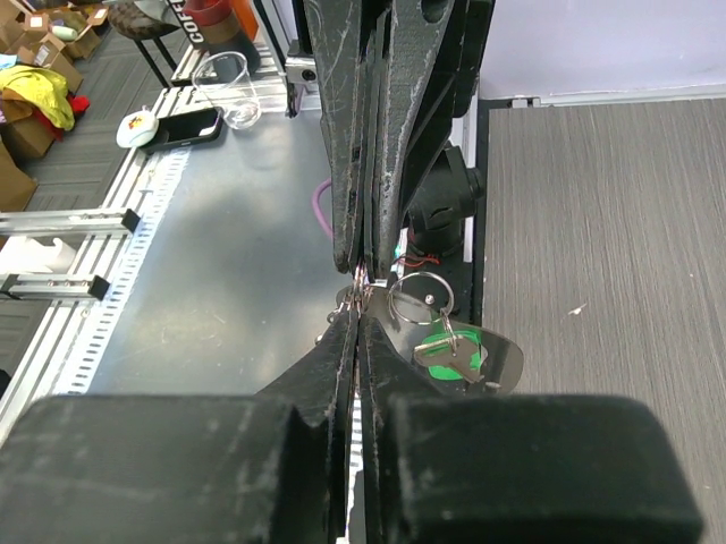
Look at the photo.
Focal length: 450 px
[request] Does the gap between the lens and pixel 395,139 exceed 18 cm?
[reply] no
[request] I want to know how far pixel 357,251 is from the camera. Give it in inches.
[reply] 5.6 in
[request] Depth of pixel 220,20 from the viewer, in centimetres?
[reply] 73.7 cm
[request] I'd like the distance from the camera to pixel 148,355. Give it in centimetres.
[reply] 55.8 cm
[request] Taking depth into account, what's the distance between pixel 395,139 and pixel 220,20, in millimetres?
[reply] 760 mm
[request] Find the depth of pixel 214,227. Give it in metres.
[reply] 0.643 m
